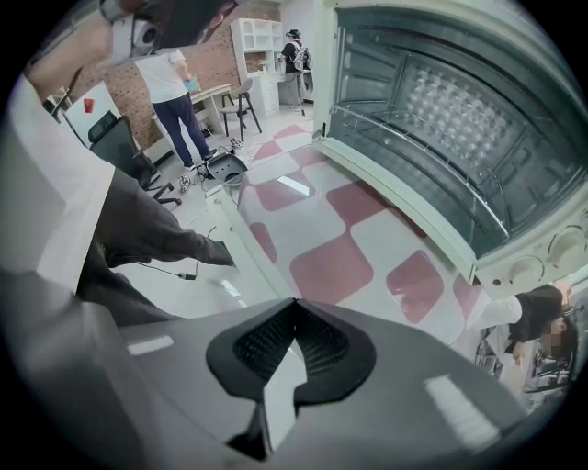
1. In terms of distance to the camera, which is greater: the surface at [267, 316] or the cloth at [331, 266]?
The cloth at [331, 266] sits farther back.
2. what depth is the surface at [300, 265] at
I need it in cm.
Estimated at 15.9 cm.
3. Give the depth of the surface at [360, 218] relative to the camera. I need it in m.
Roughly 0.182 m.
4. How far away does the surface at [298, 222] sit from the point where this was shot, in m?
It's roughly 0.185 m from the lens.
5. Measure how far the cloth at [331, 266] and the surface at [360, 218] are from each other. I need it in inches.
approx 3.1 in
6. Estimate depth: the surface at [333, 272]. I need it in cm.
Depth: 15.3 cm.
